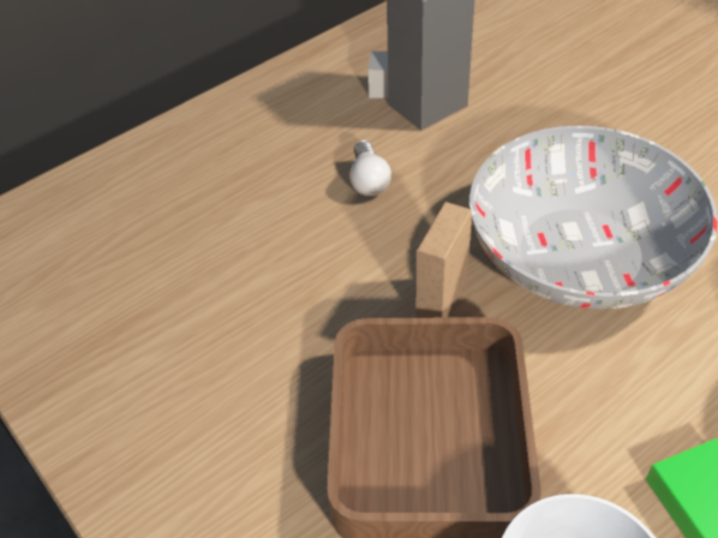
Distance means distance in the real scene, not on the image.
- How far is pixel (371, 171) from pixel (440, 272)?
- Approximately 157 mm
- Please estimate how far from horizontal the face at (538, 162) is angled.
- Approximately 55 degrees
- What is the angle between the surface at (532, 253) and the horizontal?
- Approximately 0 degrees
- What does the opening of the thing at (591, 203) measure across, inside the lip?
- Approximately 177 mm
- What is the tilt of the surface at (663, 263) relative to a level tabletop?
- Approximately 39 degrees
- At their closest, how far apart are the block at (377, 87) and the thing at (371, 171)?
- Approximately 91 mm
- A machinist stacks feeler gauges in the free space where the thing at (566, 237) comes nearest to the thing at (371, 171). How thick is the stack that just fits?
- Approximately 84 mm
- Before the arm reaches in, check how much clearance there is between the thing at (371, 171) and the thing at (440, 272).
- Approximately 98 mm
